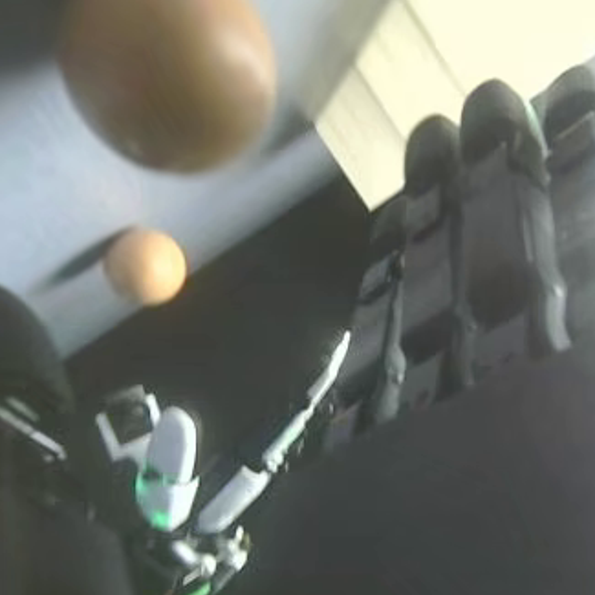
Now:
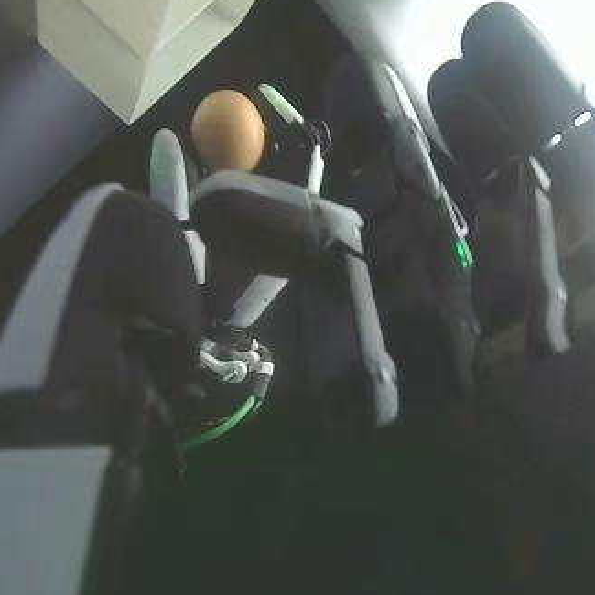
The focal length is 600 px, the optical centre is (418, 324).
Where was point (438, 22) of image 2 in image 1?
out of view
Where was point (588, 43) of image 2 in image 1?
out of view
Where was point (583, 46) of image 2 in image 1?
out of view
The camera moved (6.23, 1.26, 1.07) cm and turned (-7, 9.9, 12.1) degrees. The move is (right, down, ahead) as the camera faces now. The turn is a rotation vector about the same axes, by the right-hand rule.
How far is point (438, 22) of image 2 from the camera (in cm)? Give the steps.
Same point in image 1: out of view, so can't triangulate
Estimated depth ≈ 56.4 cm
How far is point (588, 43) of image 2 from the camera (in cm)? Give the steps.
Same point in image 1: out of view, so can't triangulate
Estimated depth ≈ 51.0 cm
